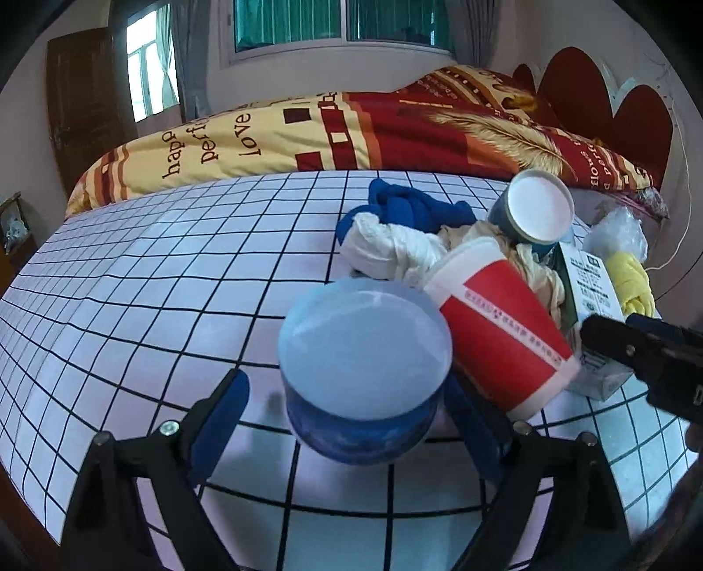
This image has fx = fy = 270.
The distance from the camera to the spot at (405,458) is 10.9 centimeters.
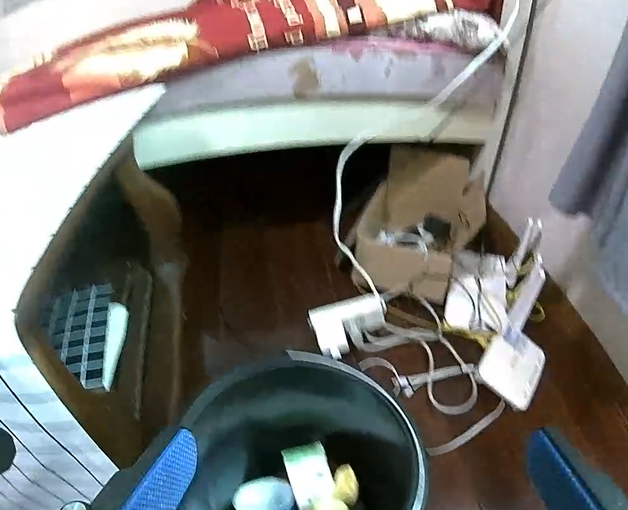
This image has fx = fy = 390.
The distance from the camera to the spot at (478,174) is 86.2 centimeters.
